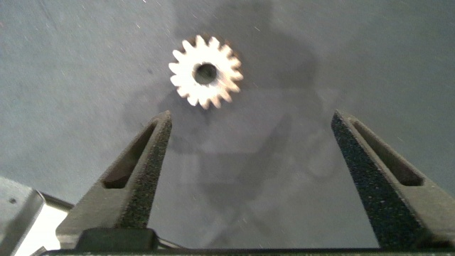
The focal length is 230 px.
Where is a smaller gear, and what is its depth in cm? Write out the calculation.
Pixel: (206, 77)
Endpoints: (182, 96), (229, 48)
Size in the image = √((229 − 182)² + (96 − 48)²) = 67 px
Real size ≈ 4.1 cm
Distance = focal length × real size ÷ size in the image = 230 × 4.1 ÷ 67 = 14.1 cm
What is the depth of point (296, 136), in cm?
18.4
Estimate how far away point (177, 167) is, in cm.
19.8
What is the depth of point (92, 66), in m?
0.157
